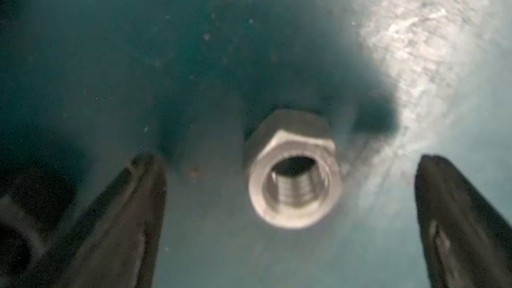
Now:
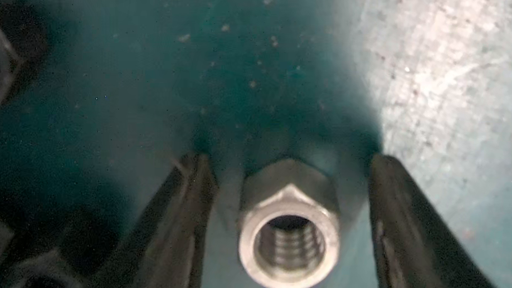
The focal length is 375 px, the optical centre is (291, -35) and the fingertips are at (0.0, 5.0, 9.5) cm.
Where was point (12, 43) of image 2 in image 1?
out of view
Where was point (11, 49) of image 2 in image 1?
out of view
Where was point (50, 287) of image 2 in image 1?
[3, 232]
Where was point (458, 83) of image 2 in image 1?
[399, 36]
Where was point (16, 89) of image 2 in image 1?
out of view
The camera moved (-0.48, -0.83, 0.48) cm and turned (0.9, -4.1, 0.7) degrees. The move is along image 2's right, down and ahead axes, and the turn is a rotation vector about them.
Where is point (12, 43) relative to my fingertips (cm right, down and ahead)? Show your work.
Same point in image 1: out of view, so can't triangulate
Depth by eye ≈ 7.8 cm
Right of the camera = (x - centre x) * depth / focal length = (12 - 291) * 7.8 / 375 = -5.8 cm
Down from the camera = (y - centre y) * depth / focal length = (43 - (-35)) * 7.8 / 375 = 1.6 cm
From the fingertips = (right, down, depth) - fingertips = (-5.8, 1.6, 7.8) - (0.0, 5.0, 9.5) = (-5.8, -3.4, -1.7) cm
Would closing now pinch that exact spot? no
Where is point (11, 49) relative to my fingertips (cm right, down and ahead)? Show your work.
Same point in image 1: out of view, so can't triangulate
Depth by eye ≈ 7.7 cm
Right of the camera = (x - centre x) * depth / focal length = (11 - 291) * 7.7 / 375 = -5.7 cm
Down from the camera = (y - centre y) * depth / focal length = (49 - (-35)) * 7.7 / 375 = 1.7 cm
From the fingertips = (right, down, depth) - fingertips = (-5.7, 1.7, 7.7) - (0.0, 5.0, 9.5) = (-5.7, -3.3, -1.8) cm
Would closing now pinch that exact spot? no
